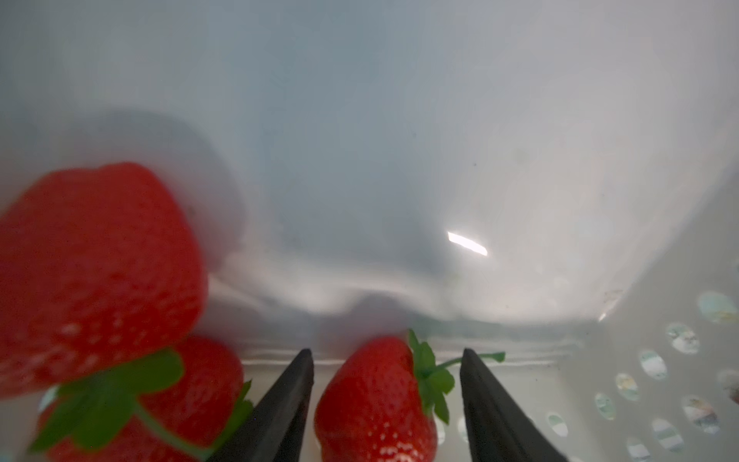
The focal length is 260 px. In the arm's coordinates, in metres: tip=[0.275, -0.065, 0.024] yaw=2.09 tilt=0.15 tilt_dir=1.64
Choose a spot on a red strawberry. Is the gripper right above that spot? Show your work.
Red strawberry: pixel (193, 406)
Going straight down, the gripper lands at: (381, 363)
Gap right in the picture ~ -0.055 m
Gap up in the picture ~ 0.013 m (measured parallel to the ground, though from here the point appears below the landing spot)
Picture right, in the arm's axes = (cos(yaw), sin(yaw)) = (cos(2.09), sin(2.09)) = (-0.496, 0.868)
Picture up, in the arm's axes = (-sin(yaw), cos(yaw)) = (-0.868, -0.496)
Move = gap right * picture right + gap up * picture up = -0.055 * (-0.496, 0.868) + 0.013 * (-0.868, -0.496) = (0.016, -0.054) m
New position = tip + move = (0.275, -0.065) + (0.016, -0.054) = (0.291, -0.119) m
Distance to move = sqrt(0.016**2 + (-0.054)**2) = 0.056 m
Lined up (within 0.02 m)? 0.056 >= 0.02, so no
